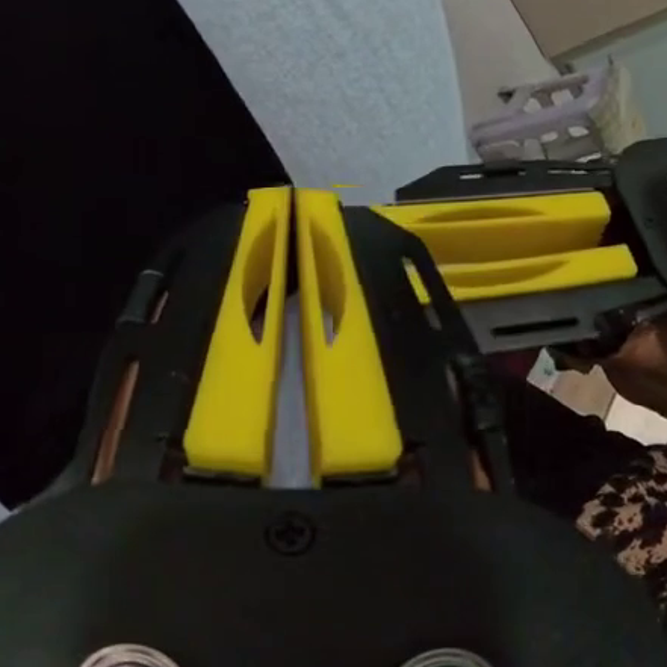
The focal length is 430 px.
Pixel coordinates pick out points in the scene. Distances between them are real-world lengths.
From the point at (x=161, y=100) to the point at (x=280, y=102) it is 7 cm.
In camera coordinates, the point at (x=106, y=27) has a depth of 14 cm.
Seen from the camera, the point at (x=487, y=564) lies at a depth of 5 cm.
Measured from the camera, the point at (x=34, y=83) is 13 cm away.
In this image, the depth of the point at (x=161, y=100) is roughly 16 cm.
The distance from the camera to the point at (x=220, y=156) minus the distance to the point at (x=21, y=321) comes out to 3 cm.
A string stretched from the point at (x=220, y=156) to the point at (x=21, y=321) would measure 11 cm.
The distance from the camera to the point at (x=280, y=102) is 20 cm.
